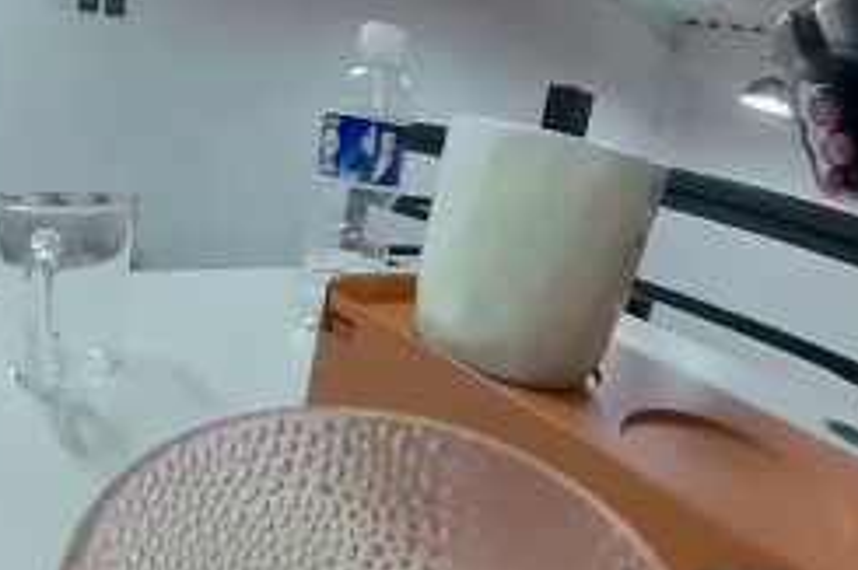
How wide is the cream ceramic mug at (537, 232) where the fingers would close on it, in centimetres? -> about 7.3 cm
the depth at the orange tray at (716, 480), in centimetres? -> about 14.1 cm
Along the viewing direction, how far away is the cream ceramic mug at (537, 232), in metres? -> about 0.164 m
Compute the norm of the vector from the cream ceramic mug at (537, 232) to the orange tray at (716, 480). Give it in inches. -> about 3.8 in
